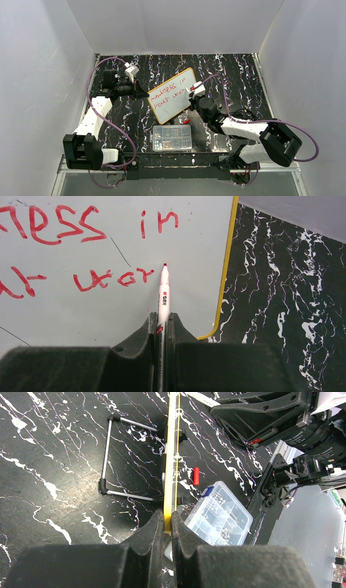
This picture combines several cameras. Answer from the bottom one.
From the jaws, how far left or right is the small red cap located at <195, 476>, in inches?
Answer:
Maybe 2.5 inches to the right.
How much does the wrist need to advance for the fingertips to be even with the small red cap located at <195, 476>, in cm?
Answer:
Approx. 20.4 centimeters.
